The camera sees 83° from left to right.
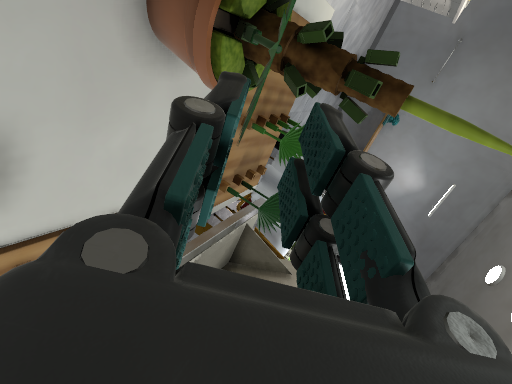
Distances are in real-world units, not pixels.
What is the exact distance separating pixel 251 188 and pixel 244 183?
0.076ft

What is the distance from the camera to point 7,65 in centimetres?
24.4

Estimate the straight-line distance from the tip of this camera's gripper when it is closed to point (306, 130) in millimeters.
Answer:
24

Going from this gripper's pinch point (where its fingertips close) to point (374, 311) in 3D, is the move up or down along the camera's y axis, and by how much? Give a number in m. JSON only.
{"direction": "down", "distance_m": 0.036}

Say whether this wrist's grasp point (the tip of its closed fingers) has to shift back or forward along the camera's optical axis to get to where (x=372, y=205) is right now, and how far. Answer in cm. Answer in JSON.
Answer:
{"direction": "back", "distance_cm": 5.4}

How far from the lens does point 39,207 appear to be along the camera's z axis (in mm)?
343

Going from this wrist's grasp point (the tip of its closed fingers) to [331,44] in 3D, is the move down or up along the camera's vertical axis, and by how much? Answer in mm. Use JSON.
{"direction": "up", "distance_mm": 130}

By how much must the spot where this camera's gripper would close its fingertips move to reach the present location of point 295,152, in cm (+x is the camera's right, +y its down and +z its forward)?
(8.1, -6.9, 49.1)

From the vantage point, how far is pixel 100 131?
356mm

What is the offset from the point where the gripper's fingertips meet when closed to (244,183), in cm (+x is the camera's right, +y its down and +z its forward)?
(-3.4, -0.7, 63.0)

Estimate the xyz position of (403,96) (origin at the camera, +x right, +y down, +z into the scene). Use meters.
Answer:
(0.133, -0.086, 0.259)

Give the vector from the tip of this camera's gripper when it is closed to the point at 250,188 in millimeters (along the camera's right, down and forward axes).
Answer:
(-18, 7, 626)

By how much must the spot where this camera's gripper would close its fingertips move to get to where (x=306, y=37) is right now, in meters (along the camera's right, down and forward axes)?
(0.044, -0.131, 0.145)

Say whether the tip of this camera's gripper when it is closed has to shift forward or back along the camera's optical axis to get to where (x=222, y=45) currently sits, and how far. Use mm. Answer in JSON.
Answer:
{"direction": "forward", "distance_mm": 149}

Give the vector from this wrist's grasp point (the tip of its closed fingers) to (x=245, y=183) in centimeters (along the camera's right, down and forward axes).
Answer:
(-3.2, -0.6, 62.9)

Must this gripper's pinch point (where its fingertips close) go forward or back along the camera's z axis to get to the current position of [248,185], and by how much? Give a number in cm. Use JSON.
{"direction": "forward", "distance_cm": 62.6}

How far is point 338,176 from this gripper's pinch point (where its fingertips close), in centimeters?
4.2

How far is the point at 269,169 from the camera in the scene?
2.272 meters
